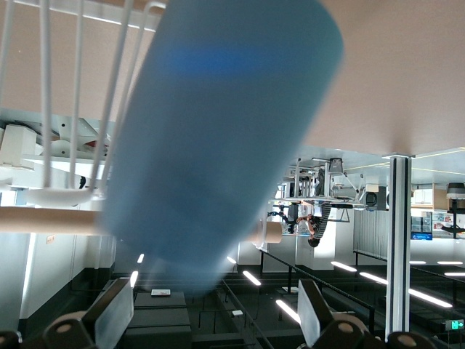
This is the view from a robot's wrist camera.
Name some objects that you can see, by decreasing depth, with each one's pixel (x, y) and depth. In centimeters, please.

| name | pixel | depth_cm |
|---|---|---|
| metal post | [399, 236] | 74.4 |
| wooden rod | [13, 219] | 14.1 |
| white wire rack | [46, 196] | 12.0 |

